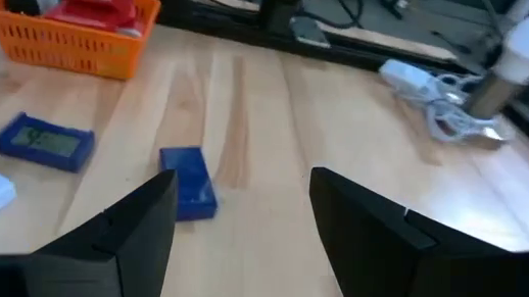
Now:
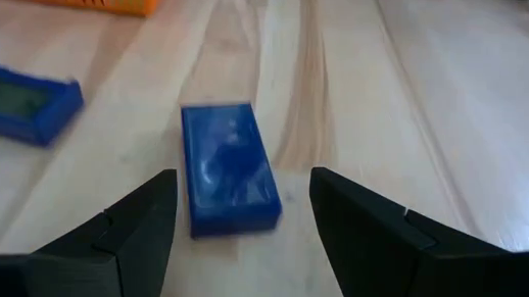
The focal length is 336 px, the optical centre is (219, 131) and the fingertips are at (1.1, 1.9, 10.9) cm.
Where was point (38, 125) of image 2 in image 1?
[72, 158]
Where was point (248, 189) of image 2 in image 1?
[199, 194]
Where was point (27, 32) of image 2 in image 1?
[44, 90]
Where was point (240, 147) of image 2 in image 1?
[195, 172]
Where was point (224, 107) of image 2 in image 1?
[184, 149]
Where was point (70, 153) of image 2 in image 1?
[92, 177]
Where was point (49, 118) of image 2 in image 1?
[79, 154]
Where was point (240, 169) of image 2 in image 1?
[194, 184]
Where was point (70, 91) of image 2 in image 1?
[89, 136]
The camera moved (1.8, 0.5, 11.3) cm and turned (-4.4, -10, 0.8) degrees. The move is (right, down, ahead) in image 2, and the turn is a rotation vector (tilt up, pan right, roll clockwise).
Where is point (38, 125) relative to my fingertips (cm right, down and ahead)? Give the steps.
Match in image 1: (72, 158)
Lens distortion: small
With the camera's turn undone = (72, 158) rotated by (4.4, 10, -0.8) degrees = (138, 133)
Shift in x = 138 - 38 = 100 px
Pixels from centre = 138 - 219 = -81 px
Depth = (focal length * move right - pixels from centre * move ahead) / shift = (336 * 1.8 - (-81) * 11.3) / 100 = (604.8 - (-915.3)) / 100 = 1520.1 / 100 = 15.2 cm
Right of the camera = (x - centre x) * depth / focal length = (38 - 219) * 15.2 / 336 = -8.2 cm
Down from the camera = (y - centre y) * depth / focal length = (125 - 131) * 15.2 / 336 = -0.3 cm
From the fingertips = (right, down, depth) - fingertips = (-8.2, -0.3, 15.2) - (1.1, 1.9, 10.9) = (-9.3, -2.2, 4.3) cm
Would closing now pinch that exact spot? no
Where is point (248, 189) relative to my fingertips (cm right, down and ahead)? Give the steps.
Match in image 1: (199, 194)
Lens distortion: small
With the camera's turn undone = (199, 194) rotated by (4.4, 10, -0.8) degrees = (258, 168)
Shift in y = 168 - 189 = -21 px
Pixels from centre = 168 - 131 = 37 px
Depth = (focal length * move down - pixels from centre * move ahead) / shift = (336 * 0.5 - 37 * 11.3) / (-21) = (168 - 418.1) / (-21) = -250.1 / (-21) = 11.9 cm
Right of the camera = (x - centre x) * depth / focal length = (248 - 219) * 11.9 / 336 = 1.0 cm
Down from the camera = (y - centre y) * depth / focal length = (189 - 131) * 11.9 / 336 = 2.1 cm
From the fingertips = (right, down, depth) - fingertips = (1.0, 2.1, 11.9) - (1.1, 1.9, 10.9) = (-0.1, 0.2, 1.0) cm
Would closing now pinch that exact spot? maybe
